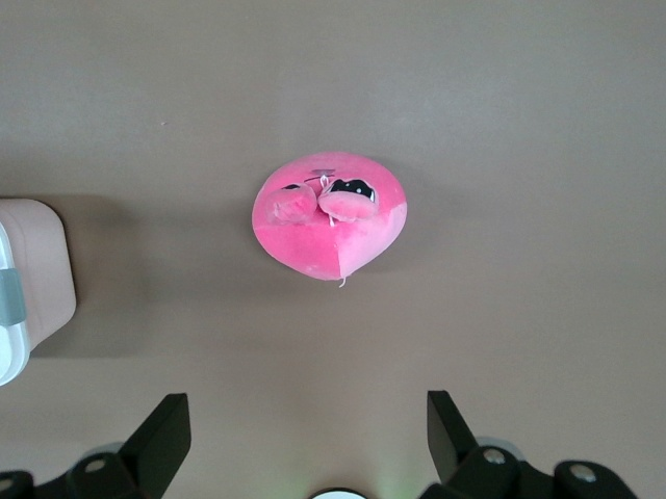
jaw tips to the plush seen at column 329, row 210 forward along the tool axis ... 23 centimetres
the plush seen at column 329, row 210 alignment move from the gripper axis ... right: 1 centimetre; up: 7 centimetres
